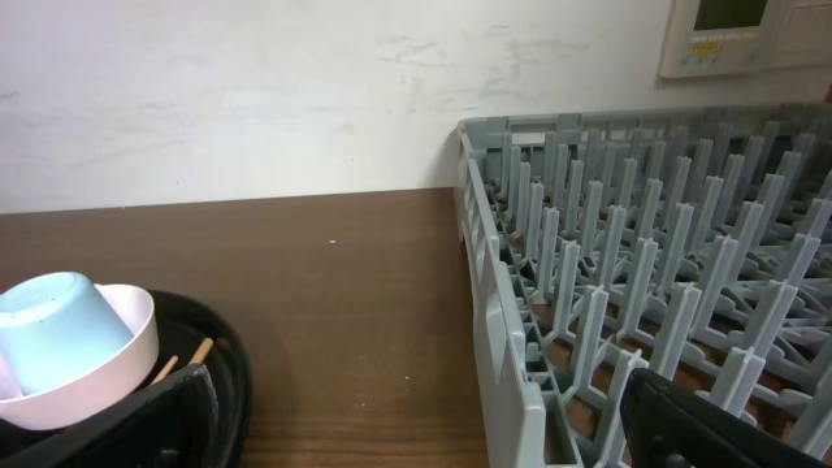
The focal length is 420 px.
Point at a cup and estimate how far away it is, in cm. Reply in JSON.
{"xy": [65, 332], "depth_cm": 28.4}
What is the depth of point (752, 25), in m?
0.555
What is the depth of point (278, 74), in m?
0.566
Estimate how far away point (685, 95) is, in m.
0.599
